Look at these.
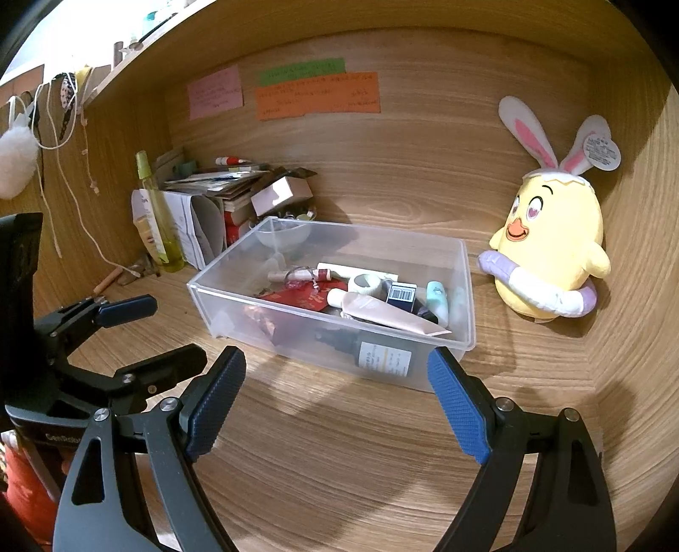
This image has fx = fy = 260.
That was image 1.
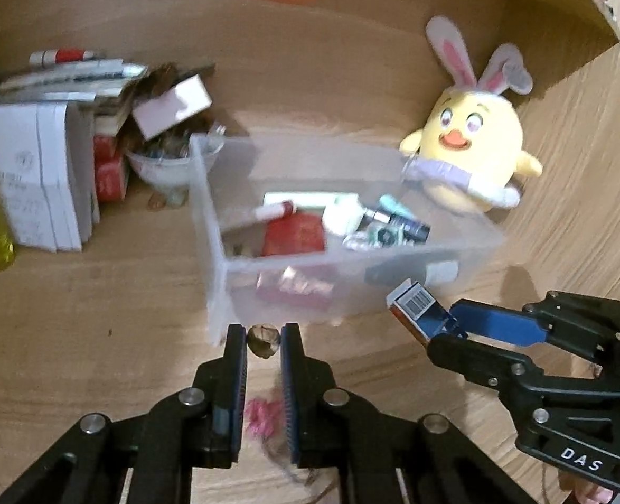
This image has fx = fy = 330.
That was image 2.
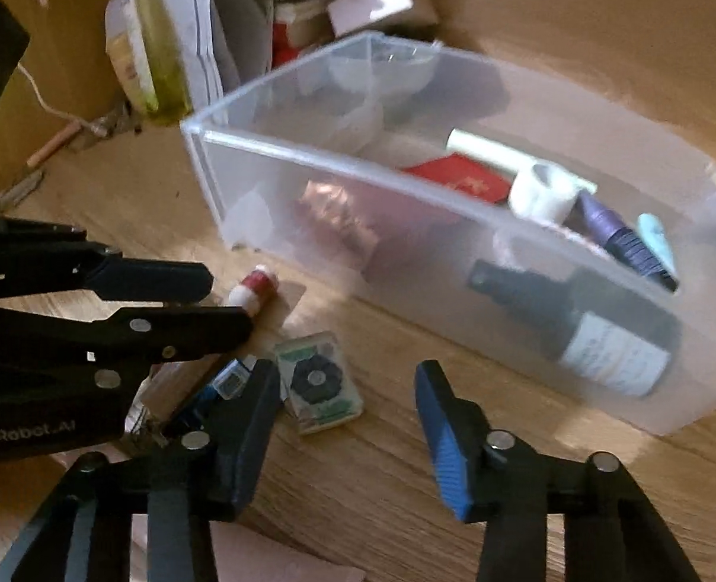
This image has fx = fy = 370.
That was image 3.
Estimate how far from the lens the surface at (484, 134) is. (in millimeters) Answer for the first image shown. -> 270 mm
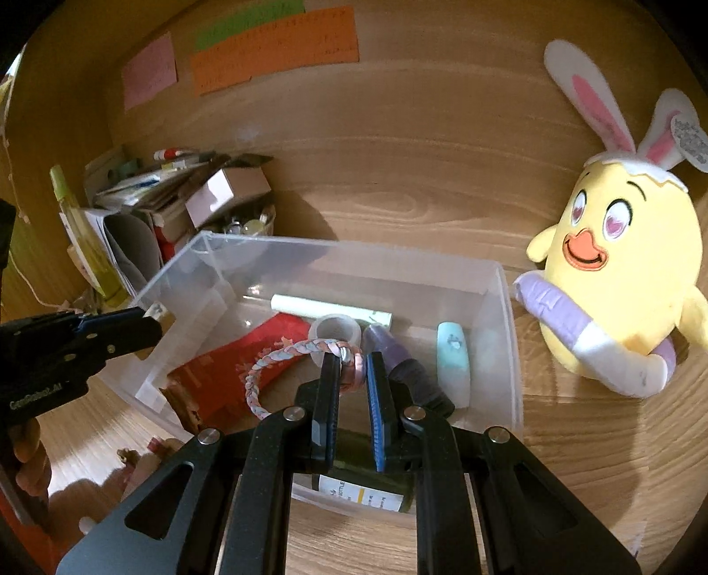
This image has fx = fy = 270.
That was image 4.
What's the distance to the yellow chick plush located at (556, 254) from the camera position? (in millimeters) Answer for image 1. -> 187 mm
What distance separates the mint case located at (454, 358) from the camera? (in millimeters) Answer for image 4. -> 184 mm
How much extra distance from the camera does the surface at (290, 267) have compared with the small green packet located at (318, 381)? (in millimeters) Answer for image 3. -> 52 mm
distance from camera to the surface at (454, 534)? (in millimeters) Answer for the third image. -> 107 mm
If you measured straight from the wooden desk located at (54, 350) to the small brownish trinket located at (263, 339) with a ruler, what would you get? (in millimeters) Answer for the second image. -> 159 mm
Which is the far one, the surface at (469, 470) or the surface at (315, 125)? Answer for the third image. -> the surface at (315, 125)
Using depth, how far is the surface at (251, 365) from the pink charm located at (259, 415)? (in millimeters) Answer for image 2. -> 37 mm
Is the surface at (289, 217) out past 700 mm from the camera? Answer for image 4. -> nope
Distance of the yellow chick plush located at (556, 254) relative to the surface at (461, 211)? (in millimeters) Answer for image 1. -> 182 mm
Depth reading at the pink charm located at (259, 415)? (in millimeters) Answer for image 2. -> 176 mm
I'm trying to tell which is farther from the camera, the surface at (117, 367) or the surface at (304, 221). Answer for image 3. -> the surface at (304, 221)
